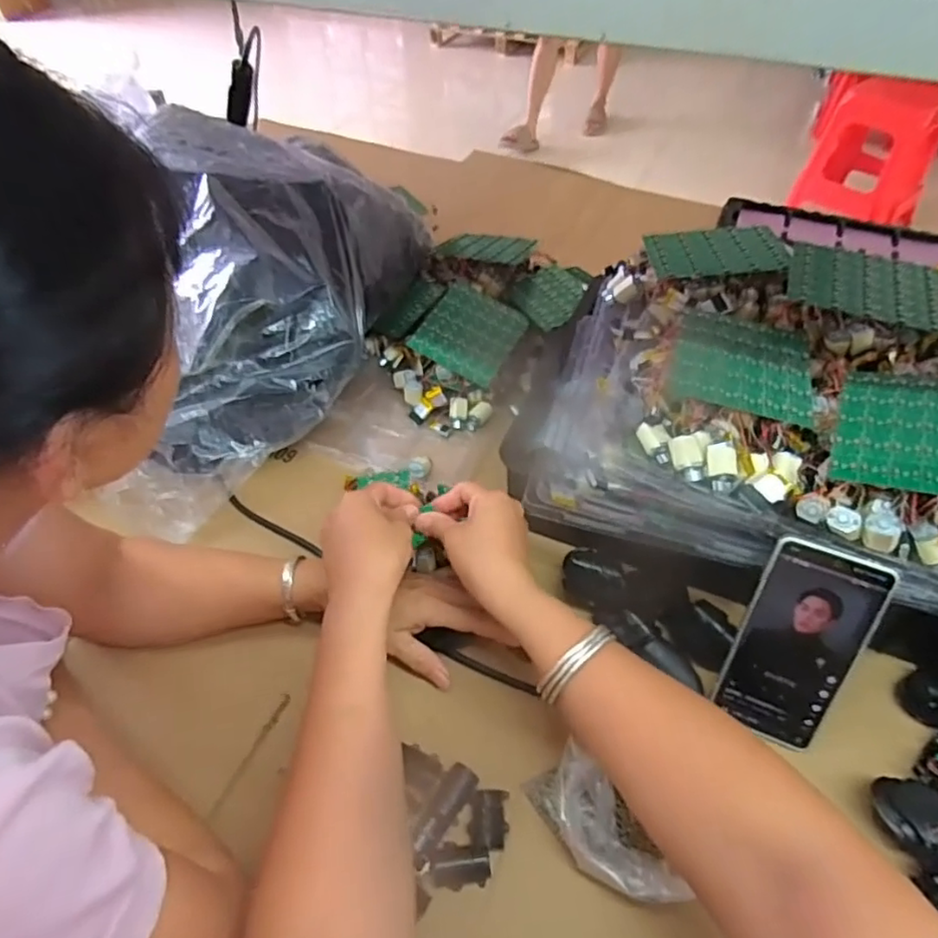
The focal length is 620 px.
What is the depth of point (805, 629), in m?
0.457
